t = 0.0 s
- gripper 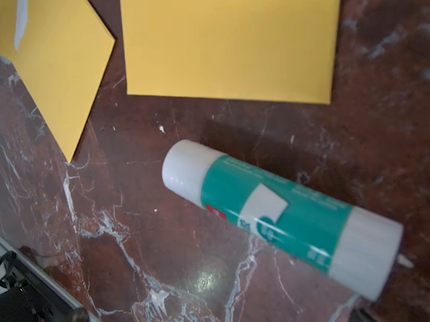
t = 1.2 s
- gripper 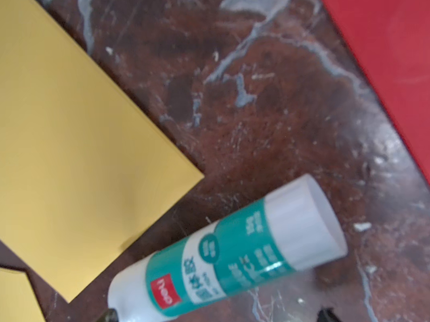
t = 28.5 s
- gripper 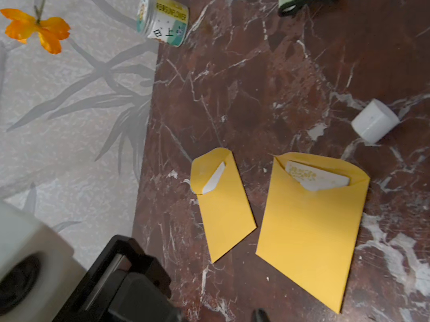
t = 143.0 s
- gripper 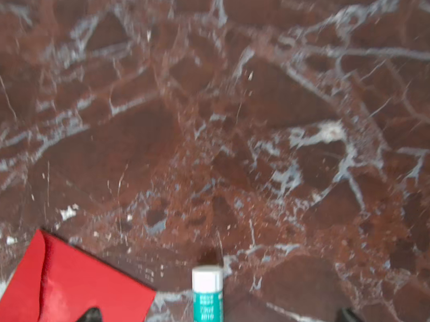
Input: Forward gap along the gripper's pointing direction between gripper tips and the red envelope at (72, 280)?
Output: 9.4 cm
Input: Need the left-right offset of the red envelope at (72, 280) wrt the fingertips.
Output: 11.7 cm left
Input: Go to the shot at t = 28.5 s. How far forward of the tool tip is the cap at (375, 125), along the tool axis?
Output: 13.1 cm
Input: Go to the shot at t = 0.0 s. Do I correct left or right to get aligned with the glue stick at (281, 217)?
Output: Right
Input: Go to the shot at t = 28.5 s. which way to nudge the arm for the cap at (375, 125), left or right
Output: Right
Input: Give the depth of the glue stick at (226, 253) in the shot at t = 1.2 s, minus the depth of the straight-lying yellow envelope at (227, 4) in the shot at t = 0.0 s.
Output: -2.4 cm
